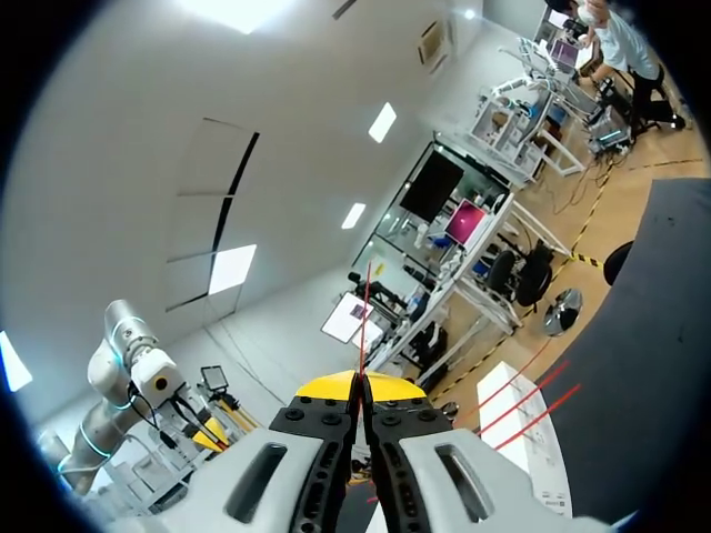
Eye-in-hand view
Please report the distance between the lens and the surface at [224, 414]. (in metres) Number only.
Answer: 1.40
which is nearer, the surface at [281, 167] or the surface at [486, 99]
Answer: surface at [281, 167]
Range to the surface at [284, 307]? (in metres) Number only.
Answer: 3.76
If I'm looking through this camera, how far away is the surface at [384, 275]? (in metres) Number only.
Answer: 5.99
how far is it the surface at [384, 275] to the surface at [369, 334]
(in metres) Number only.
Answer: 3.51
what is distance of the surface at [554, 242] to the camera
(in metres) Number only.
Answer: 1.68
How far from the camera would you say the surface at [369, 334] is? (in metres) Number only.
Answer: 2.57
